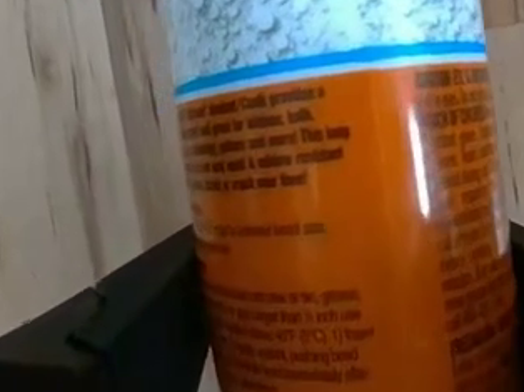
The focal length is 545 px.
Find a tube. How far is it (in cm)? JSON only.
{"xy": [331, 179], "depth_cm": 7.1}
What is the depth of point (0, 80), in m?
0.130
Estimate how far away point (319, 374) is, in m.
0.074
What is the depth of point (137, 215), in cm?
12.8
